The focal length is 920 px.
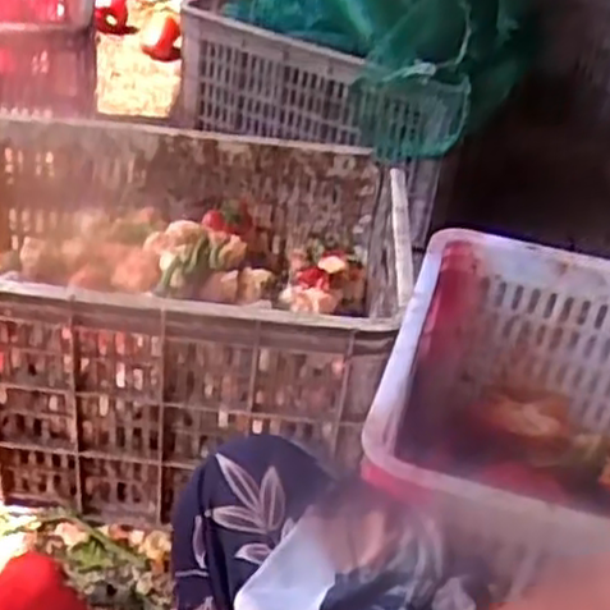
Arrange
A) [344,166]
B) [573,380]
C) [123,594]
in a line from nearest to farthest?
[123,594] → [573,380] → [344,166]

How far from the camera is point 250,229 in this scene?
1121 mm

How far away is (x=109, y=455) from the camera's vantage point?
89.6 centimetres

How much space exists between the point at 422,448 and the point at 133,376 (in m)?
0.333

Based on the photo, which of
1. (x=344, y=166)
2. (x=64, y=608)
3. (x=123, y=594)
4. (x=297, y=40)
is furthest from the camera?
(x=297, y=40)

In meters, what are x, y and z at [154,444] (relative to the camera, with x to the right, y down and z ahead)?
(-0.152, 0.140, 0.916)

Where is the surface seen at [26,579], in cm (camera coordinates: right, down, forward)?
(-24.2, 23.9, 78.2)

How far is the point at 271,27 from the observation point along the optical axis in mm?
1518

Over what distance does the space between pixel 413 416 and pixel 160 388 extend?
0.281 metres

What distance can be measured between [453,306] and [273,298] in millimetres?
206

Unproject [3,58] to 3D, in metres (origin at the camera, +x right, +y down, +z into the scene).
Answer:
(-0.479, -0.392, 1.444)

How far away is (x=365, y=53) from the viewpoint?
1404mm

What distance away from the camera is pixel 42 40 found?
136.6 centimetres

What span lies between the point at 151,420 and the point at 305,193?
0.382 m

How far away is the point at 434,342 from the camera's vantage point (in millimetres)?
964

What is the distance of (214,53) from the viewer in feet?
5.081

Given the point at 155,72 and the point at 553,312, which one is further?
the point at 155,72

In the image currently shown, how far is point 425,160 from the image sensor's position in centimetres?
137.8

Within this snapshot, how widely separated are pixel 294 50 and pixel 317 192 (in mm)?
373

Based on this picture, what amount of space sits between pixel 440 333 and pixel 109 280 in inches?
14.68

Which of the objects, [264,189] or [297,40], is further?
[297,40]

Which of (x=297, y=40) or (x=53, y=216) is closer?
(x=53, y=216)

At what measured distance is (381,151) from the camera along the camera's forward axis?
4.642 ft
